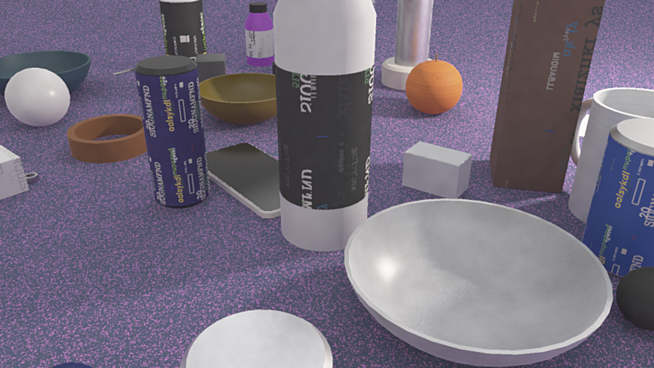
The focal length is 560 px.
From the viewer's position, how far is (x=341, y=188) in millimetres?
439

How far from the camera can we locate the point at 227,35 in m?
1.174

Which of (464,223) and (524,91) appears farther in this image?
(524,91)

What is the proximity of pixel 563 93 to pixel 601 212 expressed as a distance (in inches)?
5.29

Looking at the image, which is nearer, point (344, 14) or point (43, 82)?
point (344, 14)

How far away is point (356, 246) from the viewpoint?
405mm

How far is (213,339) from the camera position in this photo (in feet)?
1.055

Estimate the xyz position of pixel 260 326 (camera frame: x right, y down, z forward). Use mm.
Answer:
(-40, 85, 332)

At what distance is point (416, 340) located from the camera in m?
0.319

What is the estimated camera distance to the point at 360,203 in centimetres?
45.9

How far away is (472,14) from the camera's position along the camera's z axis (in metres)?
1.391

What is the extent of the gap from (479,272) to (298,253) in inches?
5.70

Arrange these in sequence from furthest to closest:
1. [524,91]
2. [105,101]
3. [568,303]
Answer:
[105,101] > [524,91] > [568,303]

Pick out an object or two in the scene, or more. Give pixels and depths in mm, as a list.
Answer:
- cube [210,66]: 833 mm
- nut [32,177]: 567 mm
- phone [247,177]: 567 mm
- bowl [477,281]: 422 mm

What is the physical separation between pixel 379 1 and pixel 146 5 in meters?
0.635

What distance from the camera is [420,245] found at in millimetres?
444

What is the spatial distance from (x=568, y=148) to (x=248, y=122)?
0.371 meters

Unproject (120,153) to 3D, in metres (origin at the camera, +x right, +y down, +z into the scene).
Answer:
(-0.228, -0.033, 0.614)
